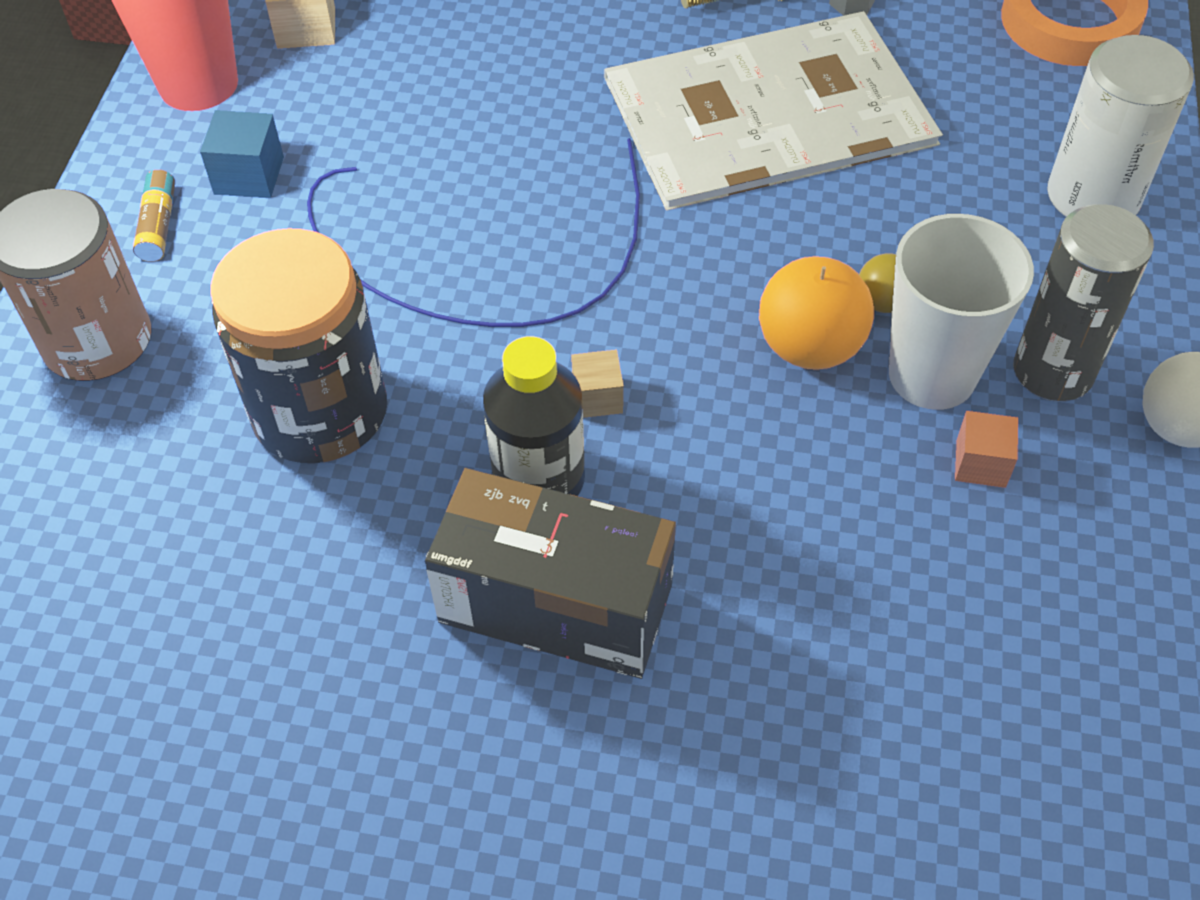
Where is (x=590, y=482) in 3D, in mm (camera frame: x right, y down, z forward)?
(-6, 20, 913)

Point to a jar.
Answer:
(299,344)

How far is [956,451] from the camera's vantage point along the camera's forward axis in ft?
3.024

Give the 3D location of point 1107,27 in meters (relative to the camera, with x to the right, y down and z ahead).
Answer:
(0.388, -0.323, 1.113)

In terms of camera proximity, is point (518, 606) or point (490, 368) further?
point (490, 368)

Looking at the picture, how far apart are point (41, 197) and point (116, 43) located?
1780 mm

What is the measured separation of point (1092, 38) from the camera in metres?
1.106

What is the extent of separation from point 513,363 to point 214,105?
1.440ft

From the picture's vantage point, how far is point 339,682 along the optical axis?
2.747ft

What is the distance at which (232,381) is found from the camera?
3.153 feet

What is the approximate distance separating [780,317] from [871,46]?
0.321m

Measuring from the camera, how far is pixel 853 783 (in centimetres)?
80.0

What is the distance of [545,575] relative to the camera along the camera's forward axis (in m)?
0.791

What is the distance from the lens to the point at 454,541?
0.803 meters

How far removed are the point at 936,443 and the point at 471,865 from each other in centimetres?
39.2

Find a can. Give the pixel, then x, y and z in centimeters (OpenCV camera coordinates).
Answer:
(71, 284), at (-32.1, -10.1, 88.6)

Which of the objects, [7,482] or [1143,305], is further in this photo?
[1143,305]

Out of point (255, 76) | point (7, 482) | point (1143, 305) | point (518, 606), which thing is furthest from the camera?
point (255, 76)

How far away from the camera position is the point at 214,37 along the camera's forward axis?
1059mm
